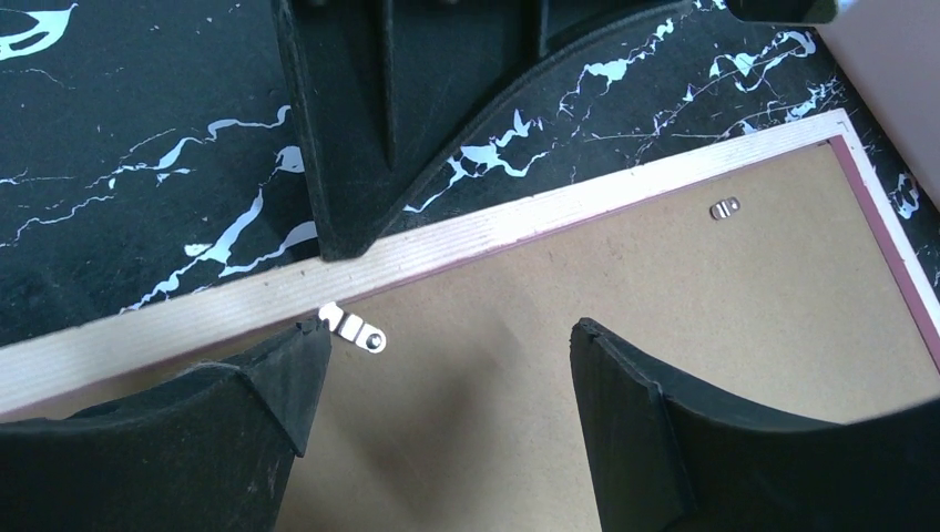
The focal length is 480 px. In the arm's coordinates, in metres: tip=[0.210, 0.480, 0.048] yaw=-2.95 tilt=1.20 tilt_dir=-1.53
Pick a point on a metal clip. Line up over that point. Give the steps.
Metal clip: pixel (357, 329)
Where the gripper would land: (428, 337)
Error right in the image ~ -0.024 m
Error up in the image ~ 0.001 m
Image right, in the arm's axes = (cos(yaw), sin(yaw)) = (cos(-2.95), sin(-2.95)) = (-0.982, -0.190)
Image up, in the arm's axes = (-sin(yaw), cos(yaw)) = (0.190, -0.982)
Move = error right * image right + error up * image up = -0.024 * (-0.982, -0.190) + 0.001 * (0.190, -0.982) = (0.024, 0.004) m
Goal = tip + move = (0.210, 0.480) + (0.024, 0.004) = (0.234, 0.484) m
Distance to move = sqrt(0.024**2 + 0.004**2) = 0.024 m
Lined up before moving (within 0.02 m)? 0.024 >= 0.02, so no
